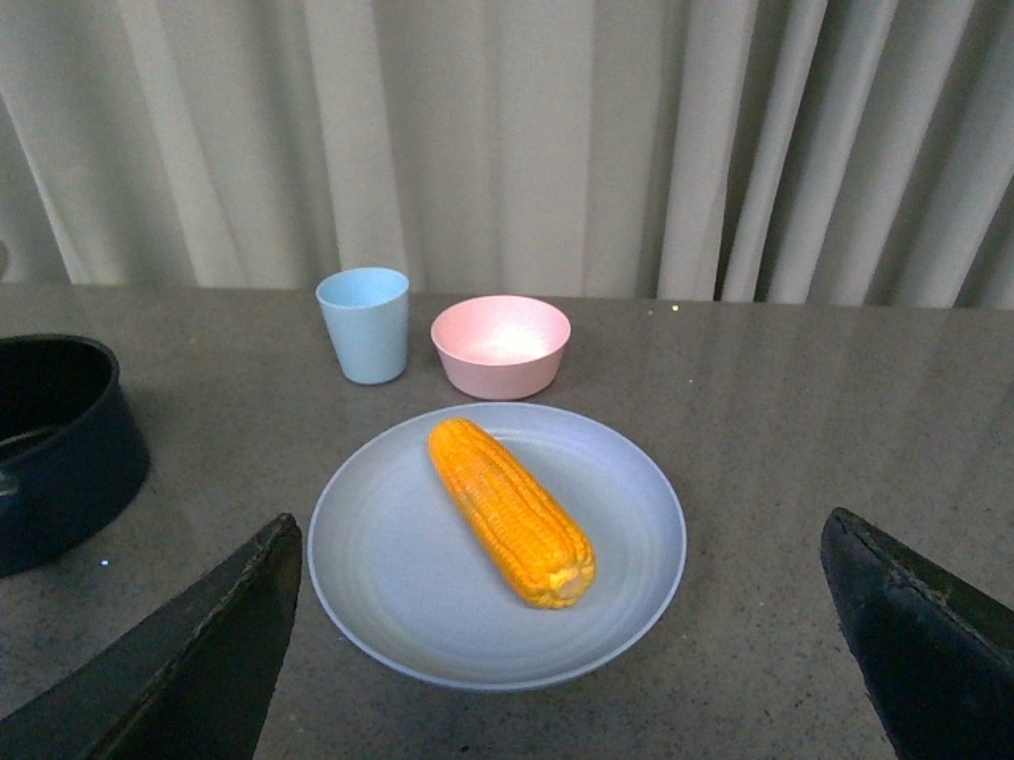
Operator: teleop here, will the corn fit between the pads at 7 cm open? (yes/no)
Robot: yes
